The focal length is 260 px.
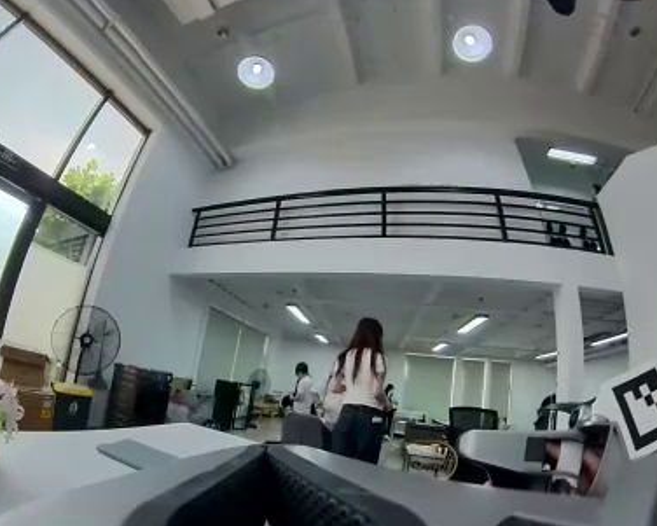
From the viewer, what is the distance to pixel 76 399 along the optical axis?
1.47 metres

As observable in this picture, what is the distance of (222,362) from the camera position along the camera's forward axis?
4948 mm

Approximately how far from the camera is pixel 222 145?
4.50m

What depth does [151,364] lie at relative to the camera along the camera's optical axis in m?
3.03

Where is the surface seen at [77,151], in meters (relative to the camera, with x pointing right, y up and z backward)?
(-2.987, 1.626, -2.369)

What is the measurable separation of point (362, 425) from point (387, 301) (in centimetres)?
292.3

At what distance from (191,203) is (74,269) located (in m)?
2.25

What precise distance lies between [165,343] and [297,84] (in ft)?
15.92

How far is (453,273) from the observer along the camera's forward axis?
9.598 feet

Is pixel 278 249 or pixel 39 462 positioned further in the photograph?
pixel 278 249

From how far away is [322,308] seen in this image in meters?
5.19

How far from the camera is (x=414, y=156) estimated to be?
12.670 feet

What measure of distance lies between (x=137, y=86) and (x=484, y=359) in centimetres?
903.3

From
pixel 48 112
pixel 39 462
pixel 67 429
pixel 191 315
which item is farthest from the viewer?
pixel 191 315

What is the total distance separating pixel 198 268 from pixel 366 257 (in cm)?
233.3

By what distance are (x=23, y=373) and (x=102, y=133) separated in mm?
3228

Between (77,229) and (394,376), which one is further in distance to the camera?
(394,376)

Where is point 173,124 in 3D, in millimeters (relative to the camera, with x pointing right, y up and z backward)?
(-2339, 2372, -3706)

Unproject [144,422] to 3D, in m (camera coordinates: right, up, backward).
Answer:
(-2.008, -1.743, -2.106)

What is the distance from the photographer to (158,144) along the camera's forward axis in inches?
136.89

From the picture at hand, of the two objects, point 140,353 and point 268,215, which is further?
point 268,215

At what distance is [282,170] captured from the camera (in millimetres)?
4281

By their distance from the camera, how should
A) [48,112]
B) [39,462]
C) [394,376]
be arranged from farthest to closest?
[394,376], [48,112], [39,462]
